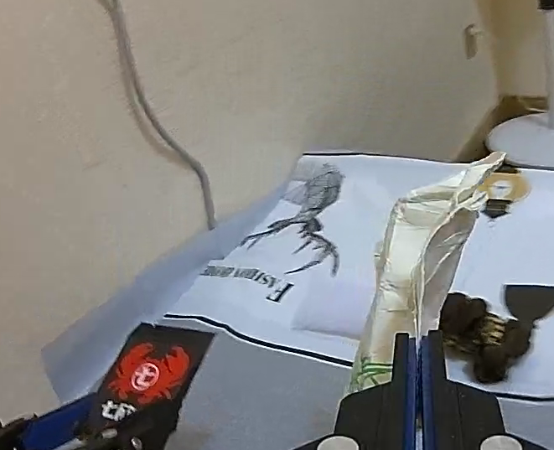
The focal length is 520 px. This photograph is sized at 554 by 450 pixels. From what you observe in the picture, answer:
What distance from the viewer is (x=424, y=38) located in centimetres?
102.1

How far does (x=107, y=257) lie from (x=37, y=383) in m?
0.139

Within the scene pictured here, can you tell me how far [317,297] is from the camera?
48.5 cm

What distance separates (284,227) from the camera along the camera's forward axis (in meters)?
0.614

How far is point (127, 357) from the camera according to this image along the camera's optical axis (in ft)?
0.909

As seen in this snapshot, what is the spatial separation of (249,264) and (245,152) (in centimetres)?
15.2

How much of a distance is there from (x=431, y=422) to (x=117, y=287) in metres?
0.453

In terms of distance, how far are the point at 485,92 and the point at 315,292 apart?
1.144 meters

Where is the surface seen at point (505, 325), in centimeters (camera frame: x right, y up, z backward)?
(16.1, -7.3, -33.7)

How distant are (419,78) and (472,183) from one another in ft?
3.043

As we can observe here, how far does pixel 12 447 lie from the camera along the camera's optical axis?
220mm

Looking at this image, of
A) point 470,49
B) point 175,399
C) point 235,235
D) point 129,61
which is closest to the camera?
point 175,399

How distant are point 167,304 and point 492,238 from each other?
34.5cm

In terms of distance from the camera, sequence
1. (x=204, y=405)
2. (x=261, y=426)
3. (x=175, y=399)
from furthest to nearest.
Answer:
(x=204, y=405) > (x=261, y=426) > (x=175, y=399)

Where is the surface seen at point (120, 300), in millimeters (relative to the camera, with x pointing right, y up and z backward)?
(-160, -73, -498)

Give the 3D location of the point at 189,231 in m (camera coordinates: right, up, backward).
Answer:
(-0.098, -0.007, -0.571)

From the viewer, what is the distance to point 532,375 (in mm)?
323

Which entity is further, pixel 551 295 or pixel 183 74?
pixel 183 74

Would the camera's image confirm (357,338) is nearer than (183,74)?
Yes

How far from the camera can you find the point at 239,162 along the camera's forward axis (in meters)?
0.621

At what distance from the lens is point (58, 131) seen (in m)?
0.429

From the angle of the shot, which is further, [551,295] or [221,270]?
[221,270]

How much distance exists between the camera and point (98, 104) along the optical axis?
458 mm
